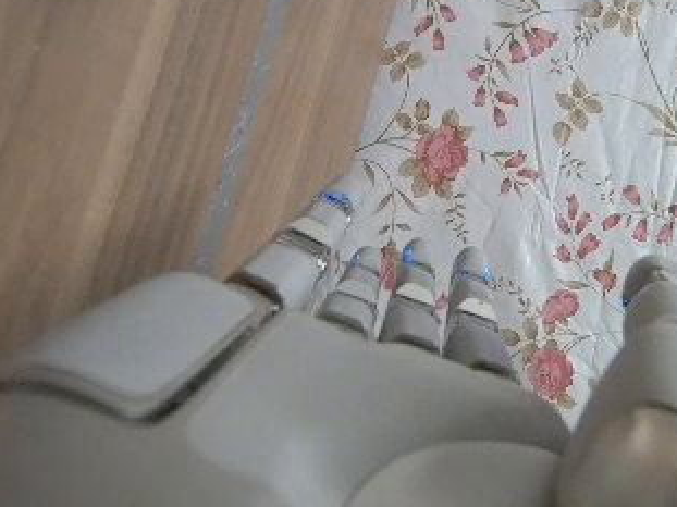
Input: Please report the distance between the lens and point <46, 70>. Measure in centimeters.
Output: 12.5 centimetres.
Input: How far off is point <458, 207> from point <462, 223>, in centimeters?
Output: 1.5 centimetres.
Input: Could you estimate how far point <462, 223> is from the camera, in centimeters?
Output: 48.6 centimetres.
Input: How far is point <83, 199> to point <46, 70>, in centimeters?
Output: 3.5 centimetres.
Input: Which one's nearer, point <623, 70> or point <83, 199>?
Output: Point <83, 199>.
